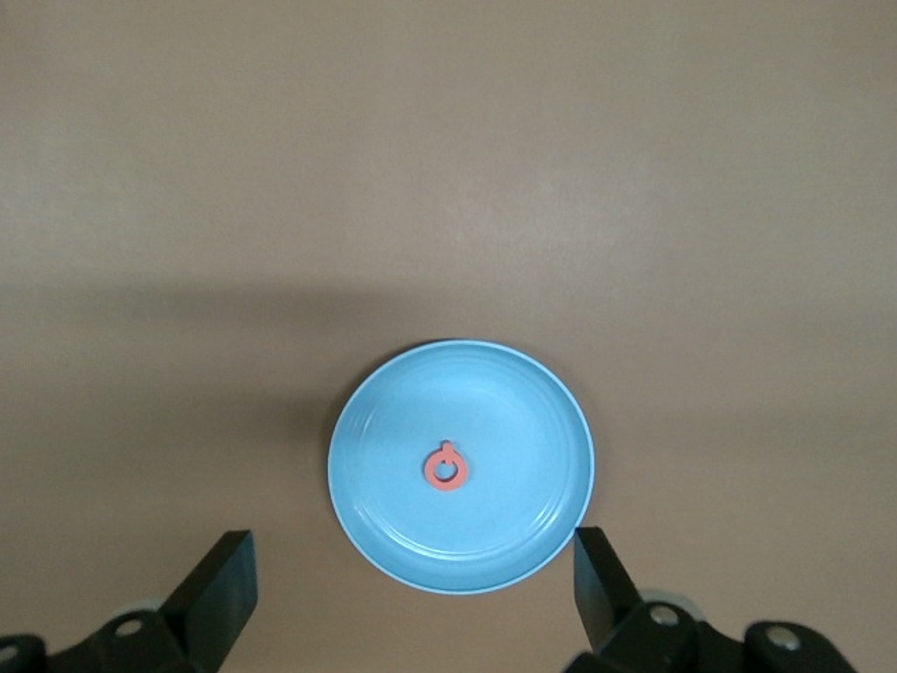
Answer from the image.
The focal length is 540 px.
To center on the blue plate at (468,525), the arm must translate right.
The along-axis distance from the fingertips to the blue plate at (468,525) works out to 9.8 inches.
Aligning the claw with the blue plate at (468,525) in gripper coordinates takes 1.1 inches to the right and 4.6 inches down.
